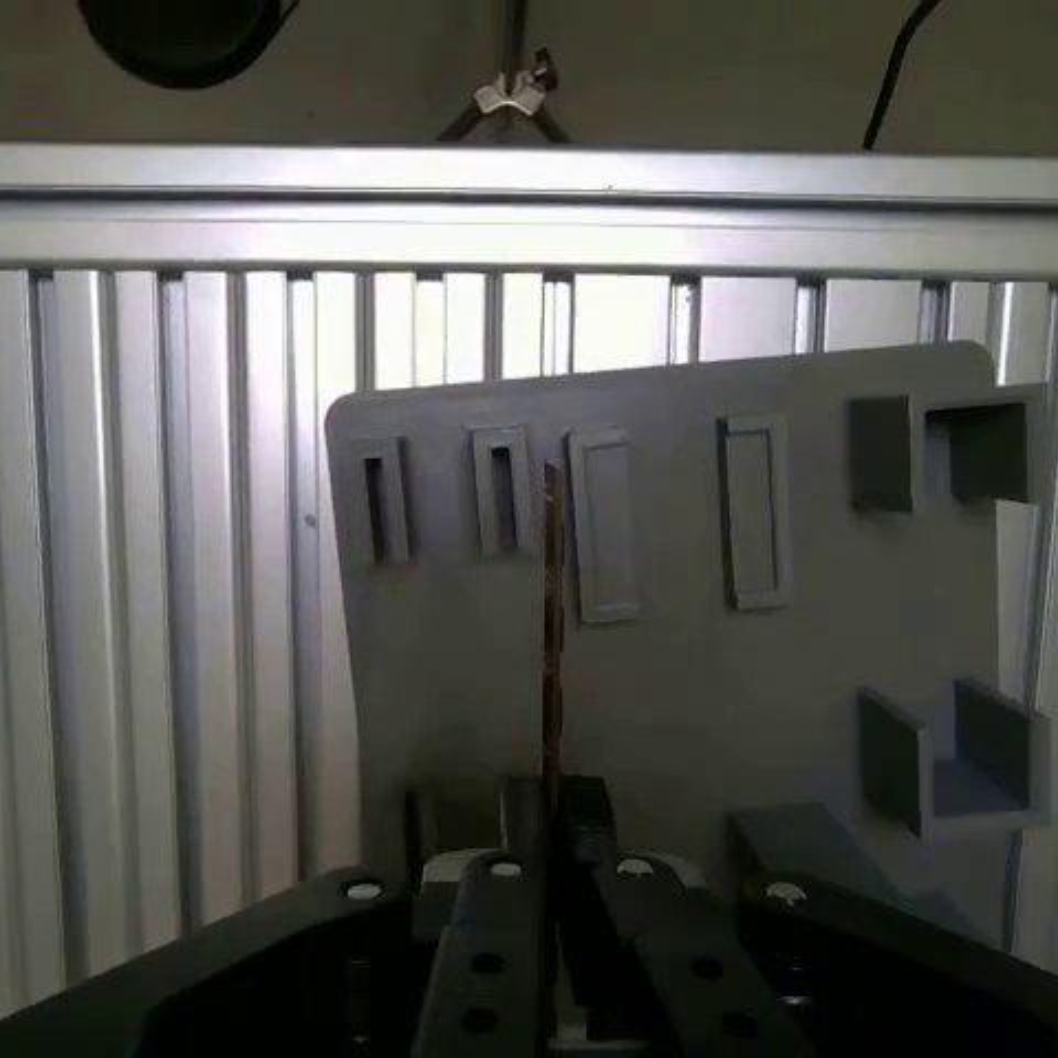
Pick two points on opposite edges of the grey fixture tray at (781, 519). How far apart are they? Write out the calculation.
True span ≈ 20.5 cm
Edges: (351, 649), (995, 641)
Apparent span = √((995 - 351)² + (649 - 641)²) = 644 px
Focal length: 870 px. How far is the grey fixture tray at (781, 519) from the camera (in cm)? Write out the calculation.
Depth = focal length · true span / apparent span = 870 · 20.5 / 644 = 27.7 cm
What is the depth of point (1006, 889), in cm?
29.6
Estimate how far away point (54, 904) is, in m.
0.29
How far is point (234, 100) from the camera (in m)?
1.01
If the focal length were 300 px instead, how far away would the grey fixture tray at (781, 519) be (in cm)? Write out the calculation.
Depth = focal length · true span / apparent span = 300 · 20.5 / 644 = 9.5 cm
